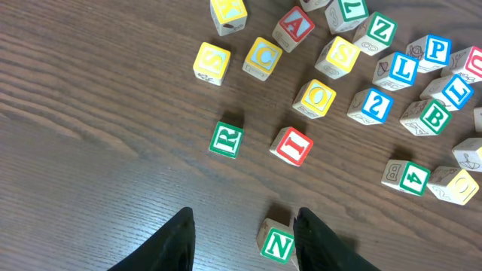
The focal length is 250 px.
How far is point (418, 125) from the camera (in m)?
0.272
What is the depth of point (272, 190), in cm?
27.3
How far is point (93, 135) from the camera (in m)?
0.254
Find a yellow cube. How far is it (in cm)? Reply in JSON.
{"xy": [212, 63], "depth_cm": 24.0}
